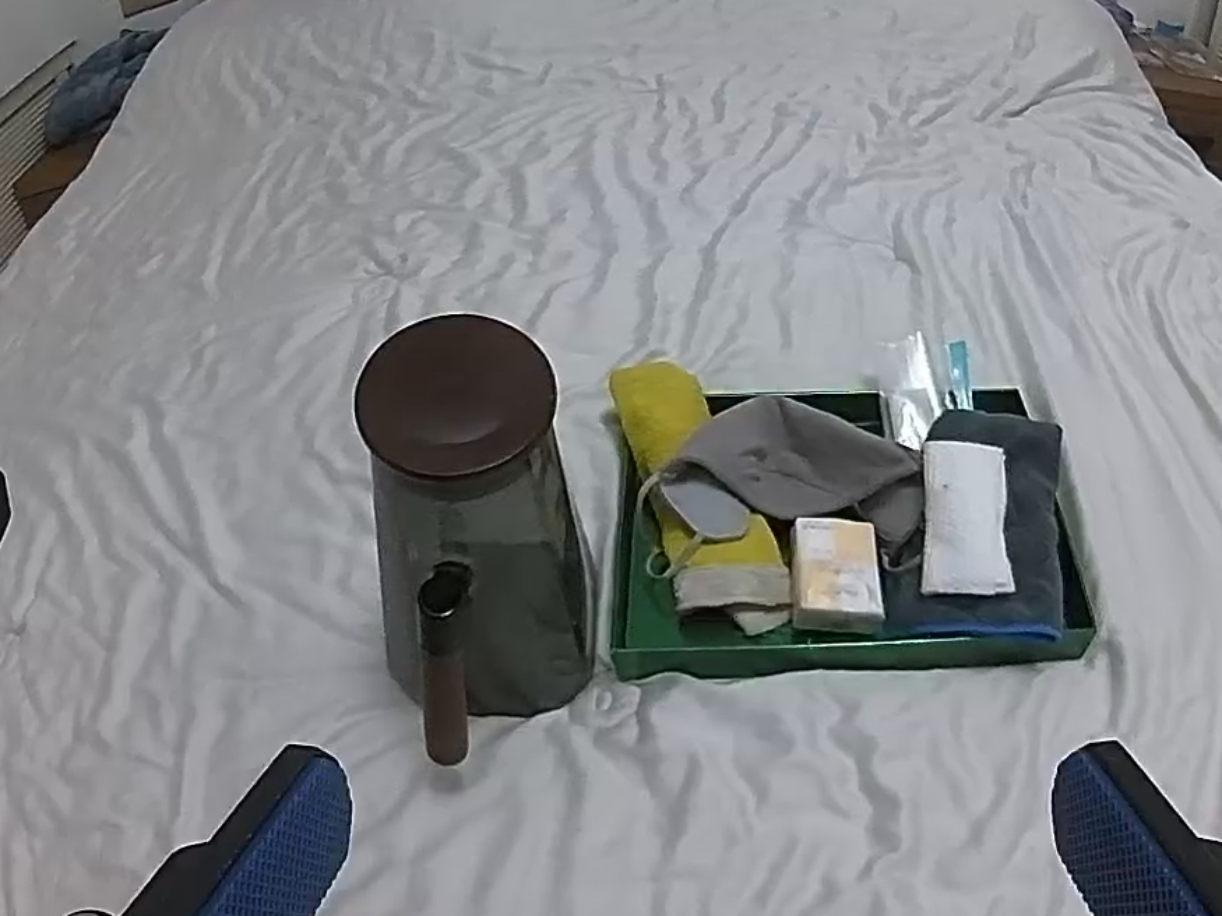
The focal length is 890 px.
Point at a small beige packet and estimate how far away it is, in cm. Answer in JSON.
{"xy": [838, 577], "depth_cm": 54.0}
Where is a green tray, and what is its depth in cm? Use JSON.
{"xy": [828, 654], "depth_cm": 51.6}
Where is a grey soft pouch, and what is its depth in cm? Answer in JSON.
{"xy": [800, 451], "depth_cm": 62.0}
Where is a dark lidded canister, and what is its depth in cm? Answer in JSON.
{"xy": [479, 528], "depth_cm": 38.4}
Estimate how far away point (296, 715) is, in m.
0.503
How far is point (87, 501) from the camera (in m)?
0.616
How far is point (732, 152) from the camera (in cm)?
99.4
